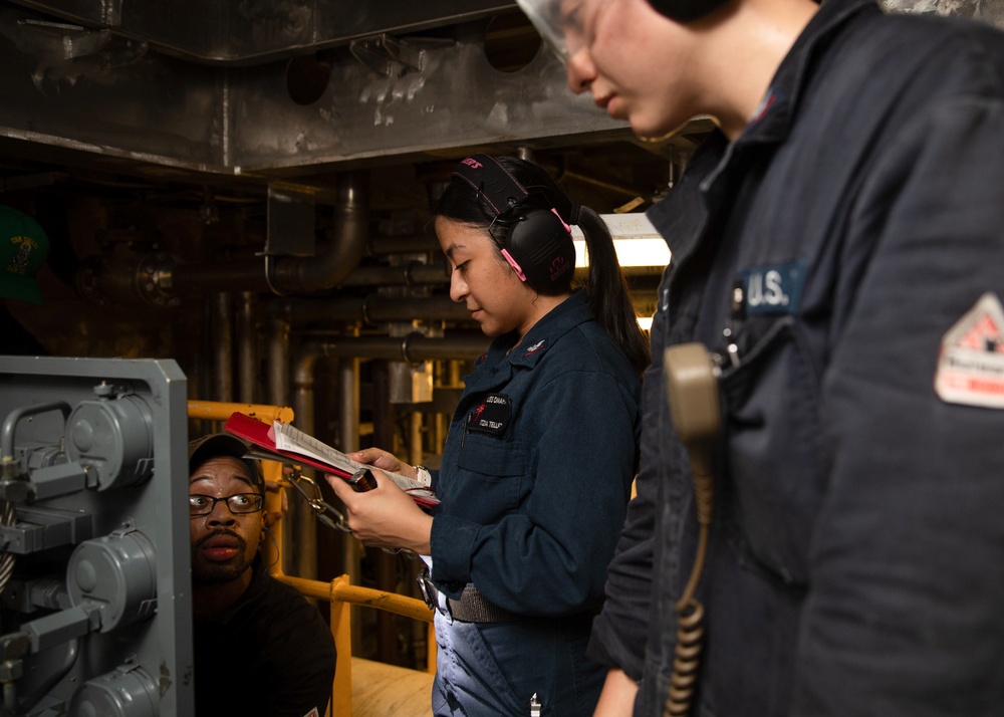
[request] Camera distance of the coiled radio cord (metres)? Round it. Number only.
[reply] 0.8
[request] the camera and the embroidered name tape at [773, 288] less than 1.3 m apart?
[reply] Yes
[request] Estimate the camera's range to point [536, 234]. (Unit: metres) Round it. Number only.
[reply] 1.3
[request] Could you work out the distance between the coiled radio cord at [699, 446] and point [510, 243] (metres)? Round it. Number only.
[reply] 0.6
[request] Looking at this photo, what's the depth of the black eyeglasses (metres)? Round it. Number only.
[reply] 1.7
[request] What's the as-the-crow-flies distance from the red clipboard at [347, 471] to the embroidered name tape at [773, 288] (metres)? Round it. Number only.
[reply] 0.7
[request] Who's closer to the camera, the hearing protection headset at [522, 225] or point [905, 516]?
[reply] point [905, 516]
